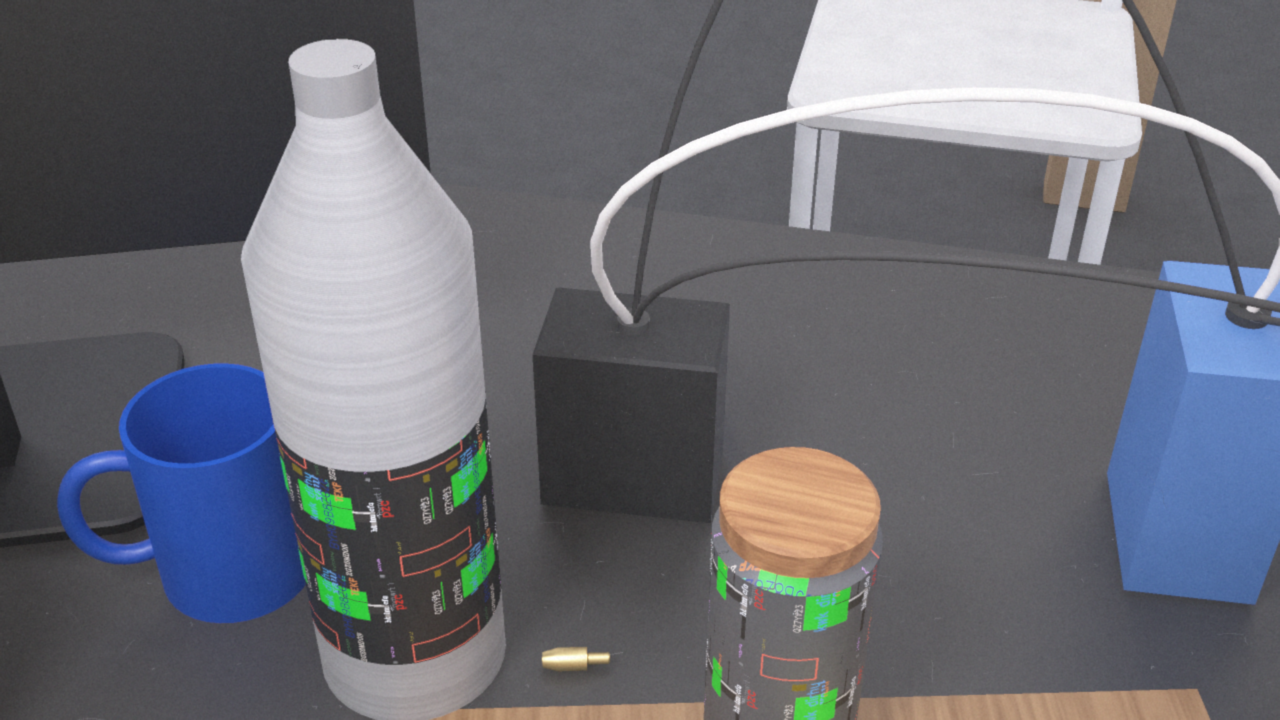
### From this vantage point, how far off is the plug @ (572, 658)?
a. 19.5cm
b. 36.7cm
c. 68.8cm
c

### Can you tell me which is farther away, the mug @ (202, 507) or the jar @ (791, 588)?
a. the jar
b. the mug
b

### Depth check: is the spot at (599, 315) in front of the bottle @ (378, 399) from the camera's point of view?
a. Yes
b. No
b

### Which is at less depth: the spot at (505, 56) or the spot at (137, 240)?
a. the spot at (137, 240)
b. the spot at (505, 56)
a

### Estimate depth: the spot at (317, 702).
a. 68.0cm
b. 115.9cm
a

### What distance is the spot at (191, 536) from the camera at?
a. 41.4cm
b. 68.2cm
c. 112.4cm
b

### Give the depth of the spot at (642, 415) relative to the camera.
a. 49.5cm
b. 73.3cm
b

